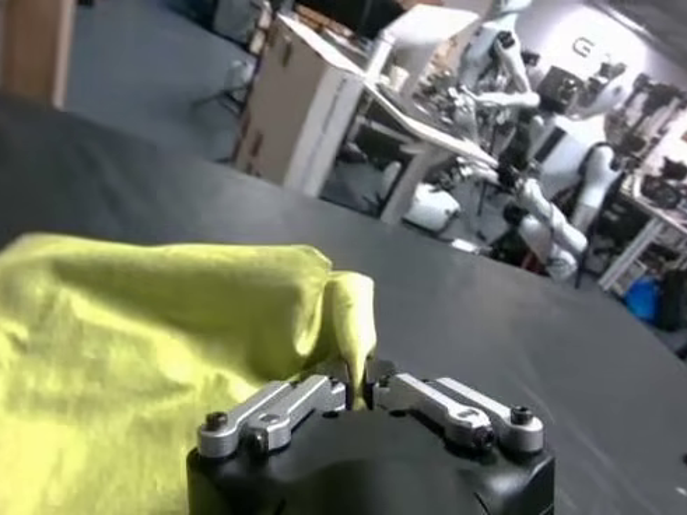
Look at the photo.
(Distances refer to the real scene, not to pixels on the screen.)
Say how far the spot at (143,386) is from the spot at (17,196). Answer in a sentence.
Going straight from the spot at (143,386) to the spot at (17,196) covers 0.212 meters.
Which object has the greater depth, the spot at (17,196) or the spot at (294,452)? Answer in a sentence.
From the camera's viewpoint, the farther of the spot at (17,196) and the spot at (294,452) is the spot at (17,196).
Of the spot at (342,468) and the spot at (676,265), which is a longer way from the camera? Answer in a sentence.
In terms of distance to the camera, between the spot at (342,468) and the spot at (676,265) the larger belongs to the spot at (676,265).
